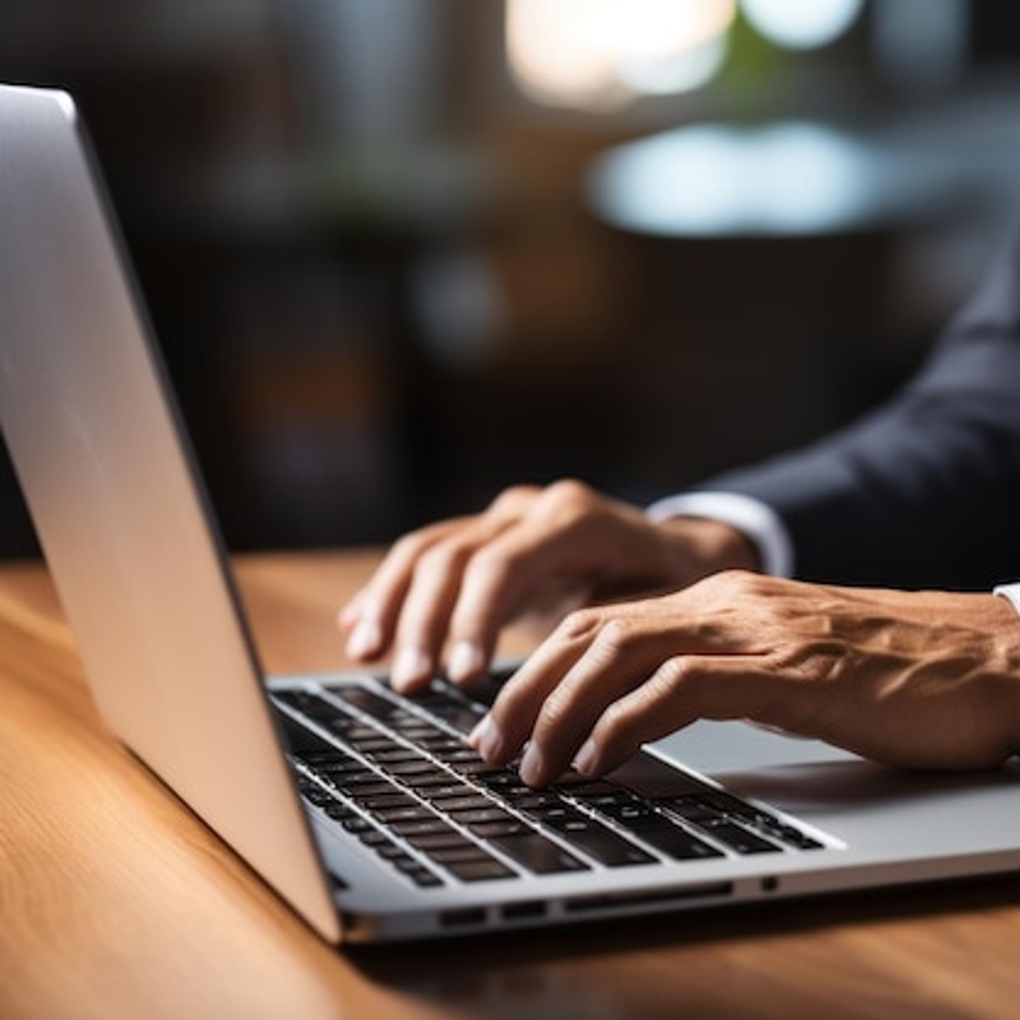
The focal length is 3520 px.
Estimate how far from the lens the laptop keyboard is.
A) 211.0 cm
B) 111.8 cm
B) 111.8 cm

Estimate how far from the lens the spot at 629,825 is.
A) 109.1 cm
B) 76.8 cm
A) 109.1 cm

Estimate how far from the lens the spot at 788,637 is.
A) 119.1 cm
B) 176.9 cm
A) 119.1 cm

